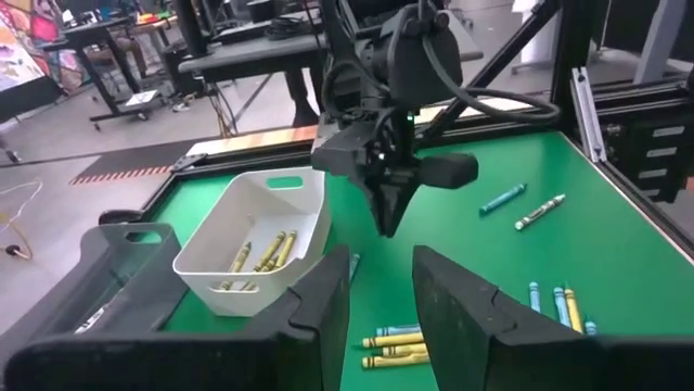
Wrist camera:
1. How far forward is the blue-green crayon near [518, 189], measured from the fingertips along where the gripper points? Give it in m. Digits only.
0.366
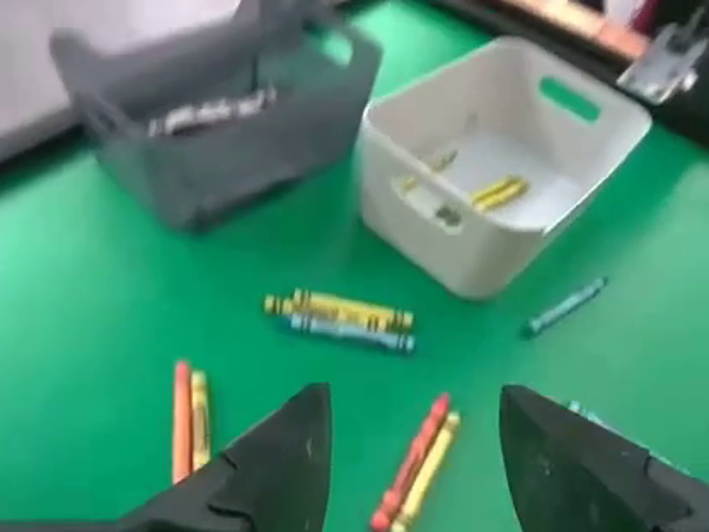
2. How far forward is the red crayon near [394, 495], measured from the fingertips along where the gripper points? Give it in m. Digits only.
0.140
